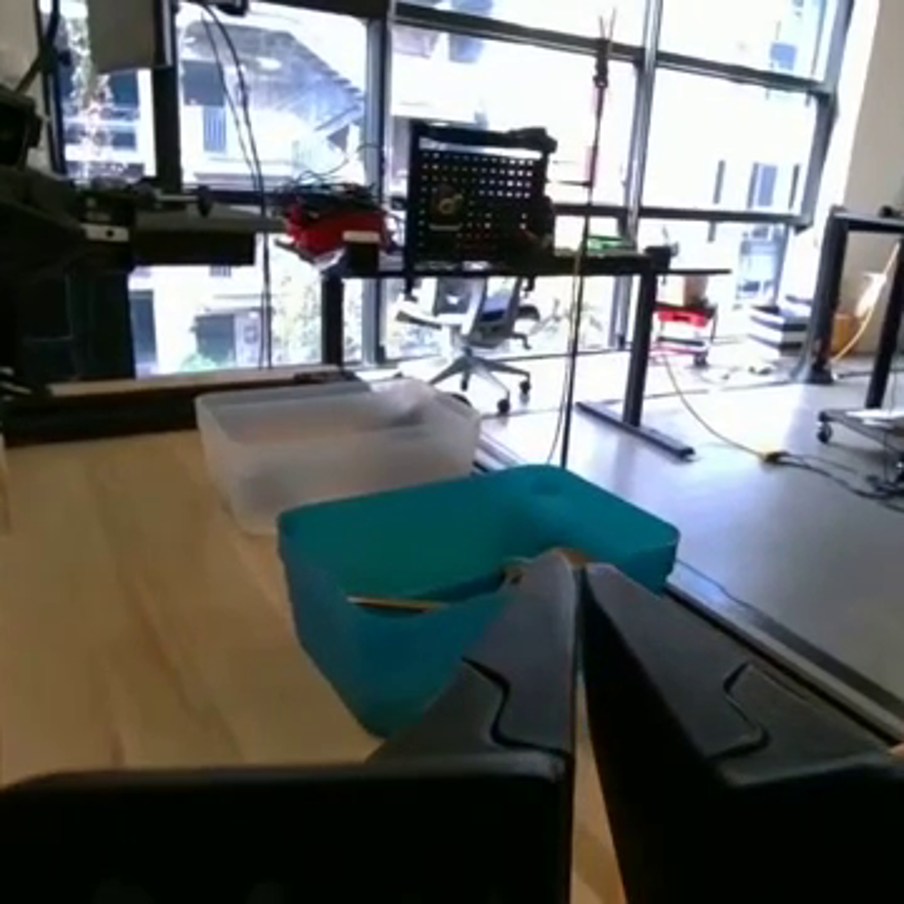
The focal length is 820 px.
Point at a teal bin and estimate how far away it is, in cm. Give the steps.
Pixel: (405, 543)
Edge pixels: (301, 642), (597, 487)
Span in pixels = √((597 - 301)² + (642 - 487)²) = 334 px
Physical span ≈ 19.3 cm
Depth = focal length × physical span / span in pixels = 820 × 19.3 / 334 = 47.4 cm
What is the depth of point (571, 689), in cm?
6.9
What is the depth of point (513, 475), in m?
0.506
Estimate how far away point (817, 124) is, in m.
4.929
